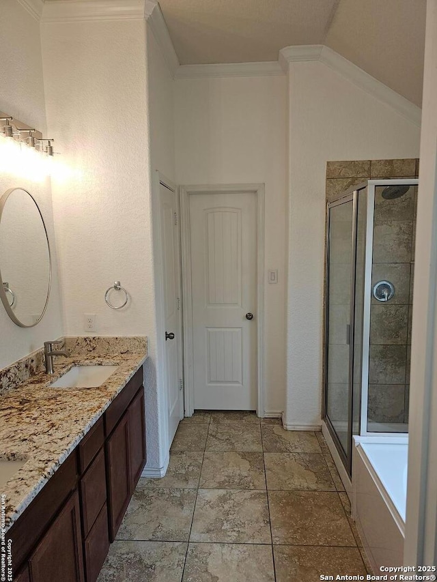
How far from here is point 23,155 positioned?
6.69ft

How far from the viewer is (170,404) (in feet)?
9.64

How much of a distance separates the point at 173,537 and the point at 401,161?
301cm

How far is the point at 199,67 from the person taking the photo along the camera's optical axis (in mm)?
3102

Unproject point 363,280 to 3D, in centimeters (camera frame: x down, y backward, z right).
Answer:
(-6, -221, 84)

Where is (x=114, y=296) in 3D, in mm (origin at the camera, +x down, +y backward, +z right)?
(35, -2463, -674)

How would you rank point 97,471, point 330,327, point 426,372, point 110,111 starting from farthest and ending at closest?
point 330,327, point 110,111, point 97,471, point 426,372

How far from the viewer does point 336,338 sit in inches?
113

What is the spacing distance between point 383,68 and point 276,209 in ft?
4.01

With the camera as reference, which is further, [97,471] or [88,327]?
[88,327]

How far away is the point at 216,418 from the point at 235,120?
260 cm

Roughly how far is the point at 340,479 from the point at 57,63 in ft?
10.5

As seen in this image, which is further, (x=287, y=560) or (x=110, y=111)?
(x=110, y=111)

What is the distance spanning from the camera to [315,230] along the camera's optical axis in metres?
3.04

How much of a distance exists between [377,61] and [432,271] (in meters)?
2.49

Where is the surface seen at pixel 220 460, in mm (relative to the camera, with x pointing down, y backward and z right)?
(1241, -2787, 13)

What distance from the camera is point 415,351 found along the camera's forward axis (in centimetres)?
82

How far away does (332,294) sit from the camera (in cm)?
293

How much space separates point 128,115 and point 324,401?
259cm

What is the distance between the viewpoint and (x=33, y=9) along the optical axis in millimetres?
2158

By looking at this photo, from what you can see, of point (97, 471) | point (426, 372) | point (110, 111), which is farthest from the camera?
point (110, 111)

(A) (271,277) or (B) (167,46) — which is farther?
(A) (271,277)

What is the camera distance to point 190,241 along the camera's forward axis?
11.0ft
